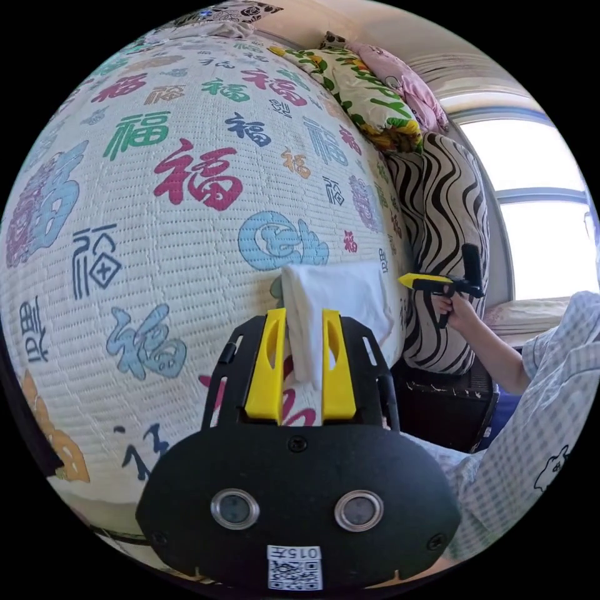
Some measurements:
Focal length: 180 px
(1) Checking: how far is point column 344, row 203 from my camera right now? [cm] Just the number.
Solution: 31.3
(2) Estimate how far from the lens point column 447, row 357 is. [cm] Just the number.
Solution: 43.2
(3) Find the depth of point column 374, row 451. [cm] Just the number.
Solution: 4.2
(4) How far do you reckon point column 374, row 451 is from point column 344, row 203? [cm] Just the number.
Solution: 37.7
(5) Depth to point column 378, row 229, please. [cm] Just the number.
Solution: 41.8
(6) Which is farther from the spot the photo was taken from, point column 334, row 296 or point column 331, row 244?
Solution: point column 331, row 244
